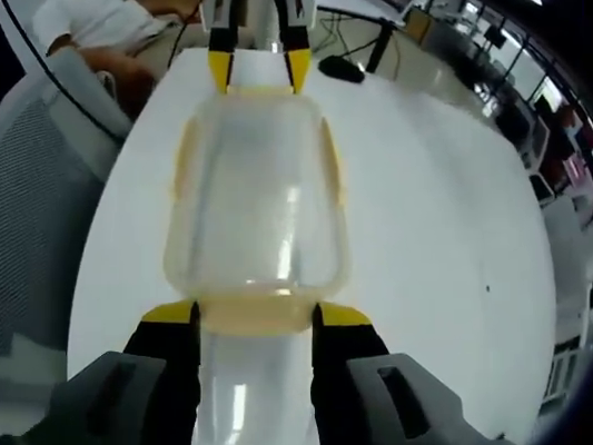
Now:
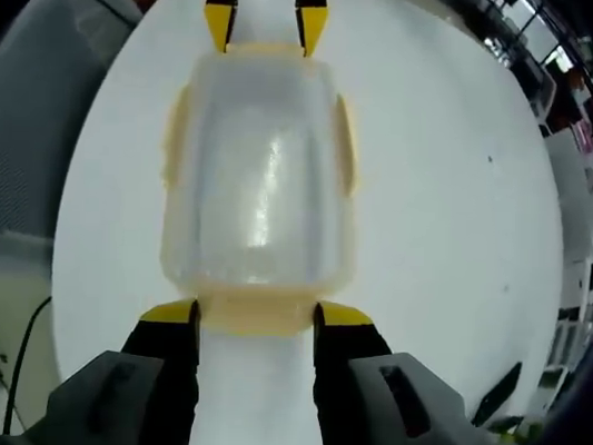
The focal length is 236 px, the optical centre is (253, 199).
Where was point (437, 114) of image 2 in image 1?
[442, 265]
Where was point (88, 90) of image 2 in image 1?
[74, 227]
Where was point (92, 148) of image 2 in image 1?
[89, 320]
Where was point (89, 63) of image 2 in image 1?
[72, 196]
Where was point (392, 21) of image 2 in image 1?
[405, 135]
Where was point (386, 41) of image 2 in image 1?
[400, 175]
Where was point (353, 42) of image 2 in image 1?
[365, 190]
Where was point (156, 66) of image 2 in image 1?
[145, 229]
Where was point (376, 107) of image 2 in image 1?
[381, 286]
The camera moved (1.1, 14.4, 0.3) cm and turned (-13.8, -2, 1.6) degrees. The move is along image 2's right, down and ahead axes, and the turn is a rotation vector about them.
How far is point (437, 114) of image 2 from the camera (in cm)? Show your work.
Match in image 1: (442, 265)
Lens distortion: too large to triangulate
Depth ~ 23.7 cm
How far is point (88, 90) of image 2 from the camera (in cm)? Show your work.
Match in image 1: (74, 227)
Lens distortion: too large to triangulate
Depth ~ 25.8 cm
